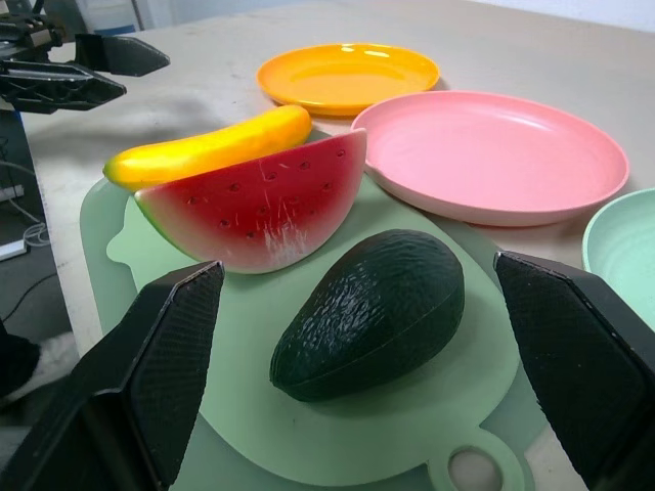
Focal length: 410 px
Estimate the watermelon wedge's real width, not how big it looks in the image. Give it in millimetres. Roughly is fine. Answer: 59 millimetres
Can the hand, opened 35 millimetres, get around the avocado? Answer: No
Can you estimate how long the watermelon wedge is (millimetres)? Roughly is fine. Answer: 110 millimetres
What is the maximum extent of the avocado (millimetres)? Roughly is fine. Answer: 87 millimetres
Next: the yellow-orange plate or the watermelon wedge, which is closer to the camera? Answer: The watermelon wedge
